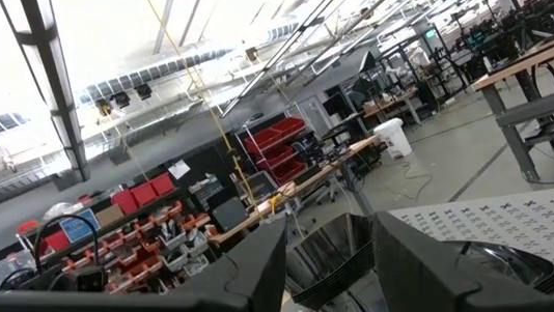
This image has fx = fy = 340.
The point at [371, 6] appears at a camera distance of 5.41m.
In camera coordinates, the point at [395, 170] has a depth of 4.58m.
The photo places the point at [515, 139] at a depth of 2.34m.
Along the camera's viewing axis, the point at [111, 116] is 4.78m out.
